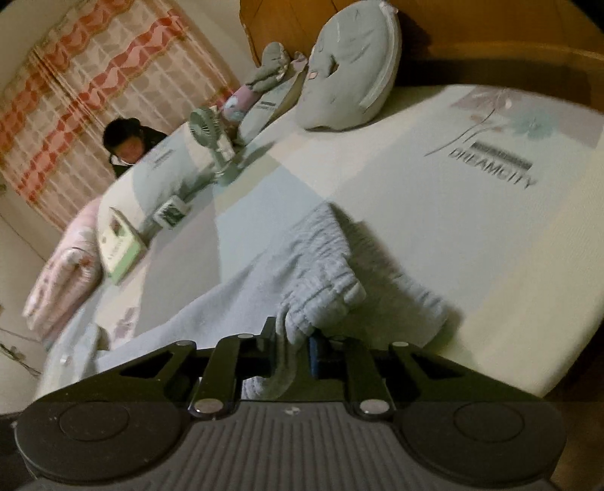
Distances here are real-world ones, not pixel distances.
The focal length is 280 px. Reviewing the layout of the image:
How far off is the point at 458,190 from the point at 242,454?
24.9cm

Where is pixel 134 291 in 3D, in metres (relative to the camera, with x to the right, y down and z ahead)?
(-0.385, 0.074, 0.606)

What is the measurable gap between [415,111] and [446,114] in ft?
0.222

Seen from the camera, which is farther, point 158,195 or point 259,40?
point 259,40

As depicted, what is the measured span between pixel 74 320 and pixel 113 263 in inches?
20.64

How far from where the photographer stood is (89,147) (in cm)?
187.1

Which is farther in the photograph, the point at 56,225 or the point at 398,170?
the point at 56,225

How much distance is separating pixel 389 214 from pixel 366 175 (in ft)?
0.293

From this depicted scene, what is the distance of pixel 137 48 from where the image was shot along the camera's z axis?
1.589m

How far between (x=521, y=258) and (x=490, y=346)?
65 mm

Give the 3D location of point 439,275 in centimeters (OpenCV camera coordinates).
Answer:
(10.3, 1.0, 18.0)

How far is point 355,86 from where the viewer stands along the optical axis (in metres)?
0.373

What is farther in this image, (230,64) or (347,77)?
(230,64)

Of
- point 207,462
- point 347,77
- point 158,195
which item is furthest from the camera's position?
point 158,195

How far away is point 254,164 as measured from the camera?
639 mm

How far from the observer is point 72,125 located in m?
1.705

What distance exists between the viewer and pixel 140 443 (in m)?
0.040

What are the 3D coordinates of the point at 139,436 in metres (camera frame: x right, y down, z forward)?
(-0.031, 0.035, 0.042)

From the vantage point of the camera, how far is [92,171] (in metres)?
1.983

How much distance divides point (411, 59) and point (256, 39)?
1.150 metres

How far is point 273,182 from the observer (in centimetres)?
49.2

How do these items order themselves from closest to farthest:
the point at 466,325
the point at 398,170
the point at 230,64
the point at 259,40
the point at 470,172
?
the point at 466,325, the point at 470,172, the point at 398,170, the point at 259,40, the point at 230,64

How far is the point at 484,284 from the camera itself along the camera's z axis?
6.05 inches
